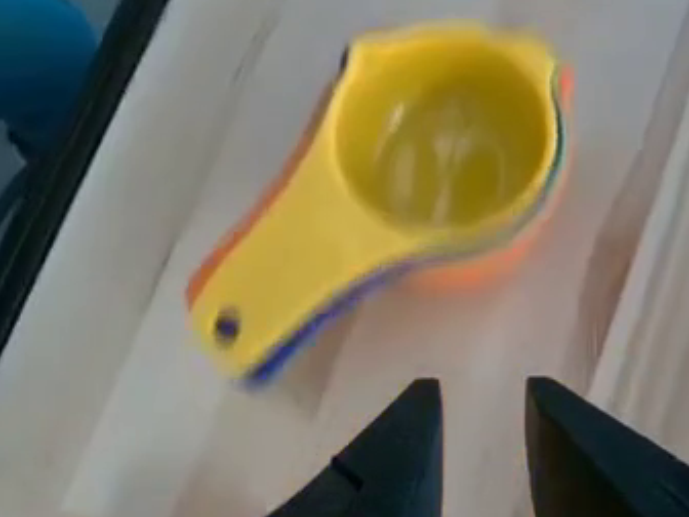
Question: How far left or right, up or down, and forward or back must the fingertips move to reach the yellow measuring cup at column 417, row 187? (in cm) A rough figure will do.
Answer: You'd move 1 centimetre left, 1 centimetre up and 14 centimetres forward.

